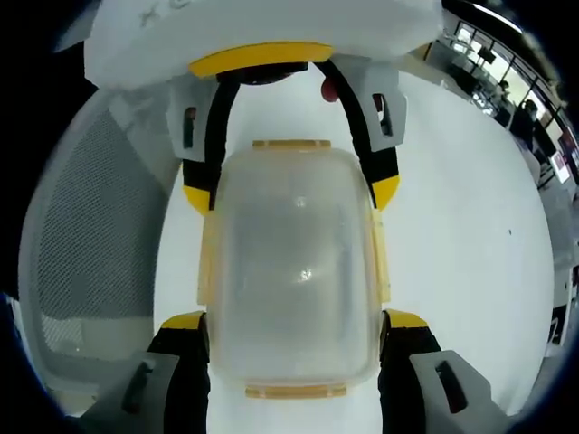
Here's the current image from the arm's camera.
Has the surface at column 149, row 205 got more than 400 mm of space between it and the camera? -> no
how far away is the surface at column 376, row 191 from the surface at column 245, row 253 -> about 11.0 cm
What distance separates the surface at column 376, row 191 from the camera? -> about 10.9 cm
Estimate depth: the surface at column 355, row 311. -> about 13.3 cm
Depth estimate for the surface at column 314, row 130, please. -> about 24.4 cm
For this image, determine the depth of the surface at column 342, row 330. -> about 12.9 cm
